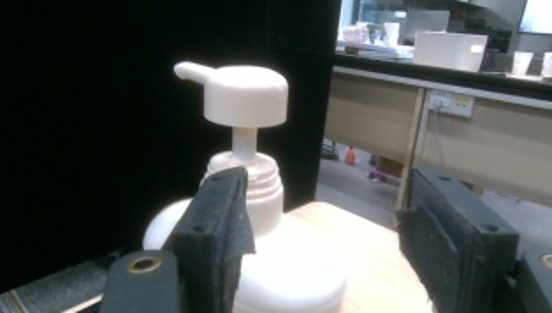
Prompt: Give the range difference of the point at [468, 167] relative to the bottle at [289, 303]. Use m. Use a full sentence.
Response: The depth offset of the point at [468, 167] relative to the bottle at [289, 303] is 1.36 metres.

Prompt: Is the point at [519, 211] further back in the scene than the point at [254, 87]?
Response: Yes

Prompt: Depth-wise, how much farther is the point at [410, 6] than the point at [324, 171]? Use m. Use a full sentence.
Response: The difference in camera distance, the point at [410, 6] minus the point at [324, 171], is 2.63 metres.

Prompt: How far away from the viewer does the point at [25, 275] sit? Use m. Use a full sentence.
Response: The camera sees the point at [25, 275] at a depth of 1.11 metres.

Prompt: What distance is the point at [551, 160] from the camera at? Use m. Use a full sentence.
Response: The range from the camera to the point at [551, 160] is 1.29 metres.

Prompt: Estimate, in the real 3D scene, the distance from the point at [551, 160] to the bottle at [289, 303]. Use m. Use a full sentence.
Response: The vector from the point at [551, 160] to the bottle at [289, 303] has a length of 1.50 metres.

Prompt: Please compute the straight-line distance between the point at [410, 6] and the point at [324, 171]. Use m. Use a full sentence.
Response: The Euclidean distance from the point at [410, 6] to the point at [324, 171] measures 3.67 metres.

